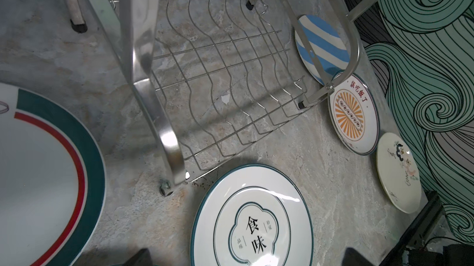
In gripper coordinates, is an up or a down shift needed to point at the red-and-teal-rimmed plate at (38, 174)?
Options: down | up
down
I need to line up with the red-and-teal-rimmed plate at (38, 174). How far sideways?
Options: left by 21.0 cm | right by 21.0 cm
left by 21.0 cm
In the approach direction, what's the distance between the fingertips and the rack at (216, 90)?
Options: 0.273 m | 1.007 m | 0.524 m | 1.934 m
0.273 m
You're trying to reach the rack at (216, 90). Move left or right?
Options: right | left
left
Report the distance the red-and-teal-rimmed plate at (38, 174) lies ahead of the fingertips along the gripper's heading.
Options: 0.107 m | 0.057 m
0.107 m
